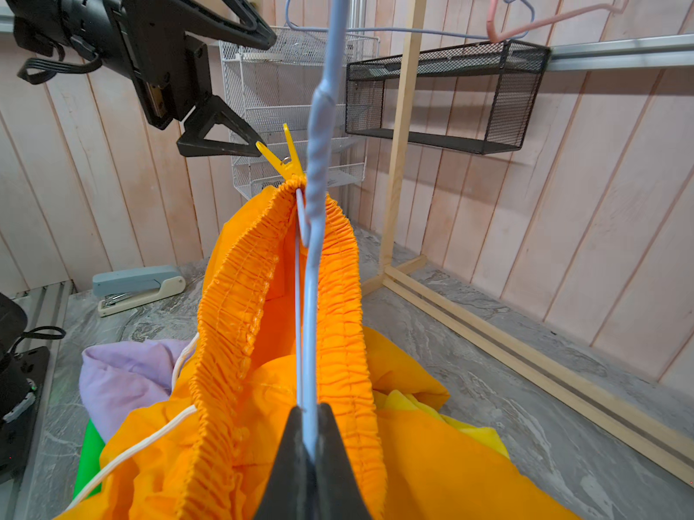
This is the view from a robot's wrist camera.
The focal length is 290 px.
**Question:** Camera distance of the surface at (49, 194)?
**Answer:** 494 mm

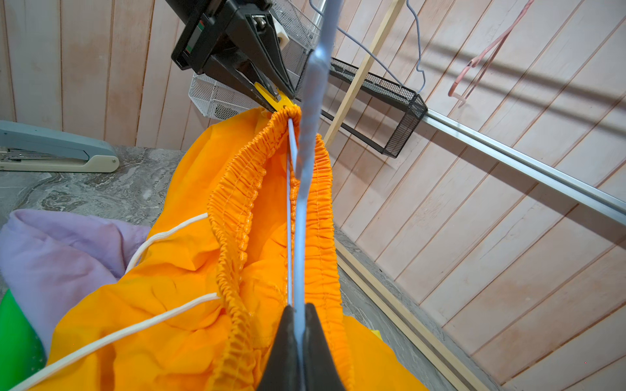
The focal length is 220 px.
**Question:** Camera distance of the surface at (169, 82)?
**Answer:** 574 mm

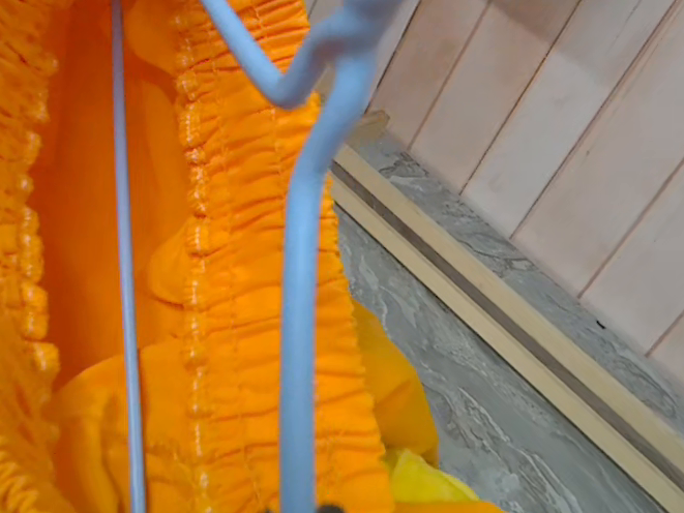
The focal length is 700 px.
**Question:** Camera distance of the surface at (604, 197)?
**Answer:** 622 mm

